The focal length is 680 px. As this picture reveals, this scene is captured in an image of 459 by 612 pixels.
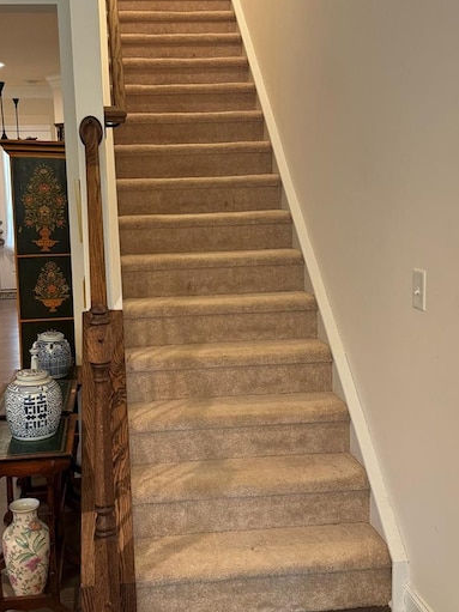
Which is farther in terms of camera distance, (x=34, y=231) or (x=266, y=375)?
(x=34, y=231)

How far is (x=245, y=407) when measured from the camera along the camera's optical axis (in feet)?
8.83

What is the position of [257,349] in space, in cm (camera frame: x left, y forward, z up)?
(-11, 290, -18)

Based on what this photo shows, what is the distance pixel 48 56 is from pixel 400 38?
4.23 m

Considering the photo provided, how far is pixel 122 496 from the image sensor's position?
2.24 meters

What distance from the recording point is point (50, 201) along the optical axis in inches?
151

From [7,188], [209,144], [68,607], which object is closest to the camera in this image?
[68,607]

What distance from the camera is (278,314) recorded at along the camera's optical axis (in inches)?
120

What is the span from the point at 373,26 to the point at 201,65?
213cm

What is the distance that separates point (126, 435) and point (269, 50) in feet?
8.14

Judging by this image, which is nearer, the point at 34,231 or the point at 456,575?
the point at 456,575

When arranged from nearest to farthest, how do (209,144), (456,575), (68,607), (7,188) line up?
(456,575)
(68,607)
(209,144)
(7,188)

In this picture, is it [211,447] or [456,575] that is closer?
[456,575]

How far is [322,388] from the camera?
288 cm

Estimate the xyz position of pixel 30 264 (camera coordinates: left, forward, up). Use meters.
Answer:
(1.15, 3.87, 0.24)

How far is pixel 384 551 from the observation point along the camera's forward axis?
2.33m

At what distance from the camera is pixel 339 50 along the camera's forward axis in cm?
264

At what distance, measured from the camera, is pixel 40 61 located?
19.0ft

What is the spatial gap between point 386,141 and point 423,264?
0.46 m

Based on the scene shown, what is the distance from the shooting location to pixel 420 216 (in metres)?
2.04

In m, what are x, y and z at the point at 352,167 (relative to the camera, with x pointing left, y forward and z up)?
(-0.46, 2.57, 0.52)

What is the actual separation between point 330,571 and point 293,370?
83 centimetres

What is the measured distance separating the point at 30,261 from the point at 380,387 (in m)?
2.26
